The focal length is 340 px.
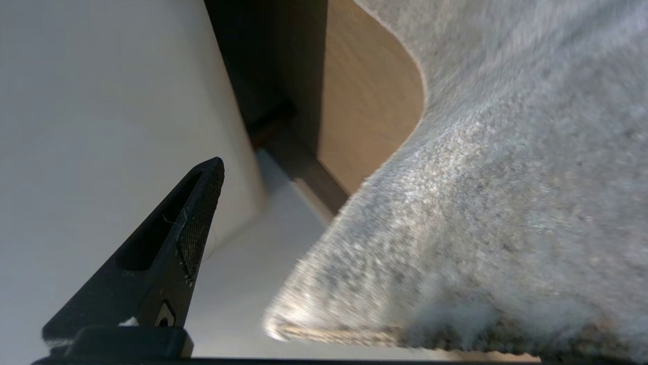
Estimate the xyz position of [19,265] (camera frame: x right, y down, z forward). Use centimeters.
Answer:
(-30.9, 8.4, 33.5)

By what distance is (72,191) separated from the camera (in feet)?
1.031

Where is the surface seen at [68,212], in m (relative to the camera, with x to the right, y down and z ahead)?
(-0.253, 0.029, 0.327)

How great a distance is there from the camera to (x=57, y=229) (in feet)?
1.092

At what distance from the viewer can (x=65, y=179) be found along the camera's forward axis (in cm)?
29.9

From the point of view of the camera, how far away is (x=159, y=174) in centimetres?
37.4

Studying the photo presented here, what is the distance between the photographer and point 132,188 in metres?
0.361

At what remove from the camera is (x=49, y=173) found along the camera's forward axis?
0.934 ft

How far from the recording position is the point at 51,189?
0.297m

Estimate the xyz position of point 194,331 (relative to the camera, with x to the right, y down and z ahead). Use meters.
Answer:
(-0.208, 0.240, 0.534)

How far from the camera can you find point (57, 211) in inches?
12.52

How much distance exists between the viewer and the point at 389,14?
0.892 feet
